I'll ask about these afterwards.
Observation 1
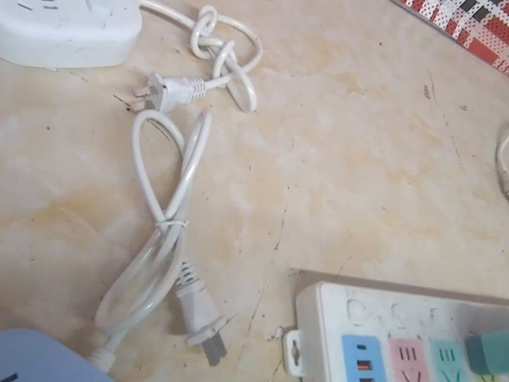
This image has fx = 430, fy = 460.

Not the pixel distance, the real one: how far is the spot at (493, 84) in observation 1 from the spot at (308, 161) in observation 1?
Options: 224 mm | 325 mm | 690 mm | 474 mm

474 mm

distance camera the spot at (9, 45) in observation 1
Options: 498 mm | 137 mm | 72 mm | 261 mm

261 mm

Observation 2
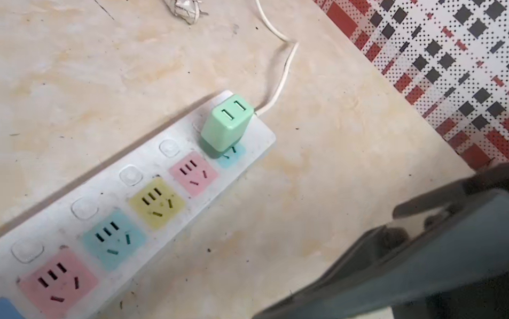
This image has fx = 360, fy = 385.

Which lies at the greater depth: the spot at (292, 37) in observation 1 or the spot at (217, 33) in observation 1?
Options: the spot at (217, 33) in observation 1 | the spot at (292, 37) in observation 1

the spot at (292, 37) in observation 1

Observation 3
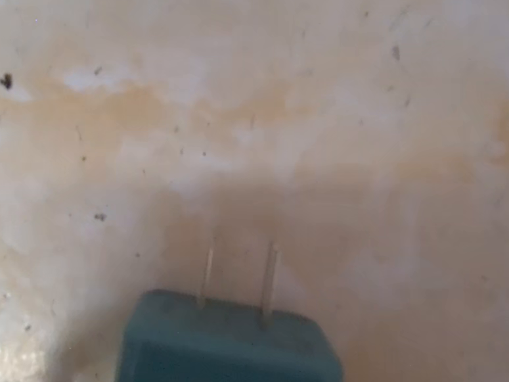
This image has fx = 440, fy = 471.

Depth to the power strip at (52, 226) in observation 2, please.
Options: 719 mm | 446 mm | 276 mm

276 mm

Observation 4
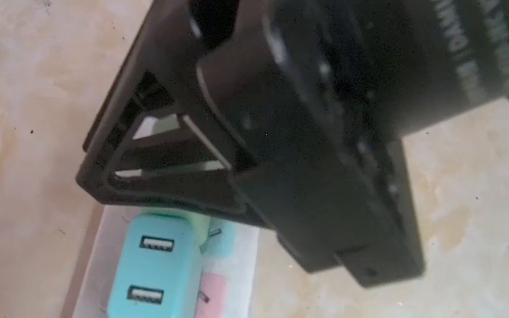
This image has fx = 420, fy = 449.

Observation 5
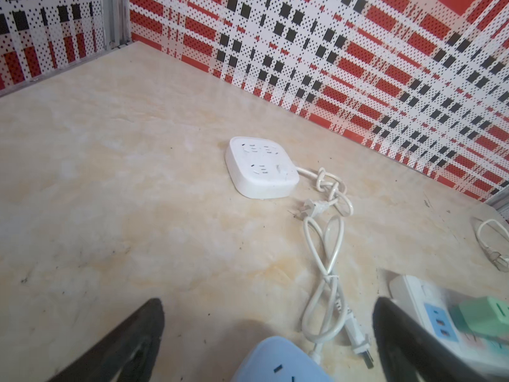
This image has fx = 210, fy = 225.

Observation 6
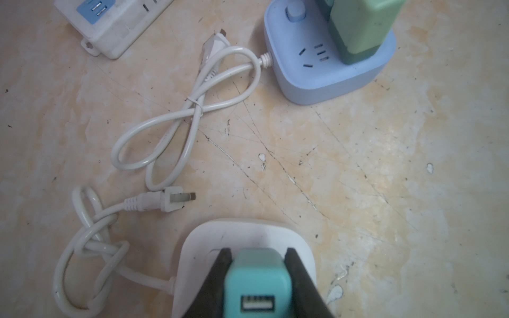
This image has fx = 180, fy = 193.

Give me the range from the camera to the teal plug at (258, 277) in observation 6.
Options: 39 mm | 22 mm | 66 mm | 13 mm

66 mm

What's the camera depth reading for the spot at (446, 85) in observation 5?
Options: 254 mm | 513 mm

513 mm

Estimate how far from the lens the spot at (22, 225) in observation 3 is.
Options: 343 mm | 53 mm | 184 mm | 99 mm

99 mm

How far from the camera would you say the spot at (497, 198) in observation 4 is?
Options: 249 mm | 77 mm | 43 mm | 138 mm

249 mm

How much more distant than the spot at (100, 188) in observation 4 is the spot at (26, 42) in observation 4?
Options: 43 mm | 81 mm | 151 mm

151 mm

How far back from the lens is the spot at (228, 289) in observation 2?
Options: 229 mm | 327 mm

327 mm

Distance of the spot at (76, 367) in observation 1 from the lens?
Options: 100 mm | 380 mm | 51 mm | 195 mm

195 mm

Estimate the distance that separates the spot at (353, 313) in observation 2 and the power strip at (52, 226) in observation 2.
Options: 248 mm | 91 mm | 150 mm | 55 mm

248 mm

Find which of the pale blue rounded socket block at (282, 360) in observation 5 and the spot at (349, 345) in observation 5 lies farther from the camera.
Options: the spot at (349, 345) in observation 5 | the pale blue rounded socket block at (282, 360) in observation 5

the spot at (349, 345) in observation 5

